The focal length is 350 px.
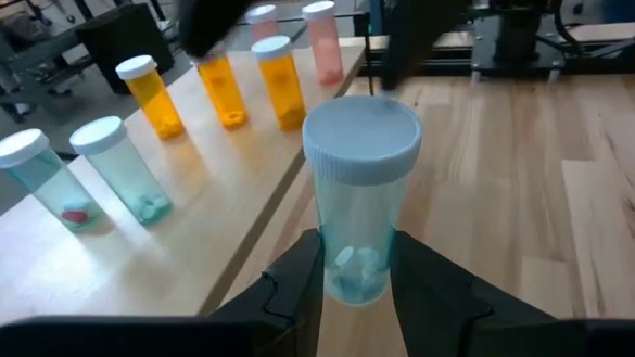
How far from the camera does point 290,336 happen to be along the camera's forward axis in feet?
0.17

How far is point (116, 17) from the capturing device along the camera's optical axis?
2862 millimetres

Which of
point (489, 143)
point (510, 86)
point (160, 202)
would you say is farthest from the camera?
point (510, 86)

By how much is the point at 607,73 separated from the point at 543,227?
32.2 centimetres

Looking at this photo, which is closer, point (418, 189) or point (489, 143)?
point (418, 189)

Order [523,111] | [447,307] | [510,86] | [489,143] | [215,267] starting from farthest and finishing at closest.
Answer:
[510,86], [523,111], [489,143], [215,267], [447,307]

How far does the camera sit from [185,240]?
0.20 meters

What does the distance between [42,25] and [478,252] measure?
386.1 centimetres

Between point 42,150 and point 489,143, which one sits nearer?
point 42,150

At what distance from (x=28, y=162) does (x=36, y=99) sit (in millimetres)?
3575

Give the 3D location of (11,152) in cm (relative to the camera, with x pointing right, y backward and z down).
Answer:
(-16.0, -18.8, -1.4)

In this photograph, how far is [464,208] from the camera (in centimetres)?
35.9

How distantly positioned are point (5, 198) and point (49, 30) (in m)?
1.65

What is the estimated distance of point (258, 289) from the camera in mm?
68

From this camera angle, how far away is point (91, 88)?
133.77 inches

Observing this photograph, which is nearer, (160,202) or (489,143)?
(160,202)

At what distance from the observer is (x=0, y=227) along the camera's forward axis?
24.6 cm

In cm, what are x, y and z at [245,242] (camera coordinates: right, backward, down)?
(-3.9, -19.2, 3.5)

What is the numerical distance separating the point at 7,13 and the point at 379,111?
140.90 inches

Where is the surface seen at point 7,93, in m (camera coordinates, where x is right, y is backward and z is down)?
(-2.662, -3.107, -0.725)

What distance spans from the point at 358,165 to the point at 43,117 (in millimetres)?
3859

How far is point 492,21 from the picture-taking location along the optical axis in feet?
2.05

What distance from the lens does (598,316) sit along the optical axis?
0.25 meters
